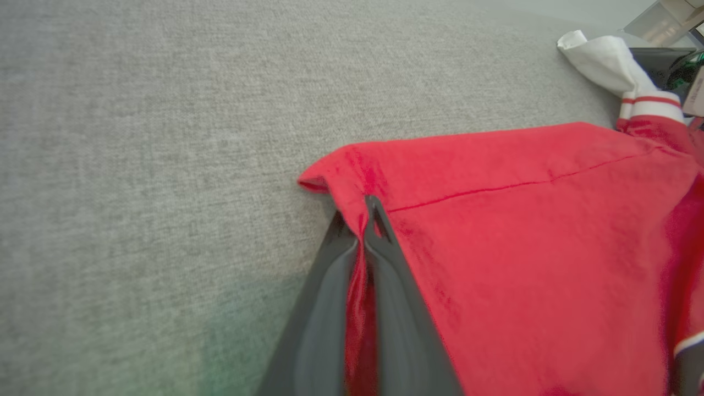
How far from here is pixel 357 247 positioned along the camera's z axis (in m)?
0.079

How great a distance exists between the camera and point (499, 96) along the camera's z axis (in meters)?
0.156

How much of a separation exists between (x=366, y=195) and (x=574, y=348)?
0.312 ft

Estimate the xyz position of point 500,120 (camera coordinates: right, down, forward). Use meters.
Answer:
(0.082, -0.038, 0.146)

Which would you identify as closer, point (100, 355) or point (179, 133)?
point (100, 355)

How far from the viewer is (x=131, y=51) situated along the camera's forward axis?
103 millimetres

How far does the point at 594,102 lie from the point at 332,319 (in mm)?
245

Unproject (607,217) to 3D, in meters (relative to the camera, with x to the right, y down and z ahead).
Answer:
(0.127, 0.014, 0.128)

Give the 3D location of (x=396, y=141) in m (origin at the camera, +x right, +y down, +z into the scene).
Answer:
(0.020, -0.021, 0.116)

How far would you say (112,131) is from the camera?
8.7 centimetres

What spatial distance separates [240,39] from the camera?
122 millimetres

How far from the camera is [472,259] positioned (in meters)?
0.100

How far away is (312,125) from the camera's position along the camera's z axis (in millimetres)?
110

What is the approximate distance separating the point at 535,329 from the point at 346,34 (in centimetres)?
16.0

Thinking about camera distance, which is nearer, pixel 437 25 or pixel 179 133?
pixel 179 133

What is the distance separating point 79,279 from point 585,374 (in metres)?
0.164

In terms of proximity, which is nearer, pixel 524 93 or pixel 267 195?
pixel 267 195

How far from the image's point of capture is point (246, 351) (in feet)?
0.235

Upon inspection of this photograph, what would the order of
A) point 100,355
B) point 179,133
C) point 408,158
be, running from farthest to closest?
1. point 408,158
2. point 179,133
3. point 100,355

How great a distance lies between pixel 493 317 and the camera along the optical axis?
0.300 ft

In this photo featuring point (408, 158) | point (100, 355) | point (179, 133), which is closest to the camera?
point (100, 355)

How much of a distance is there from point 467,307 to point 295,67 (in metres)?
0.121
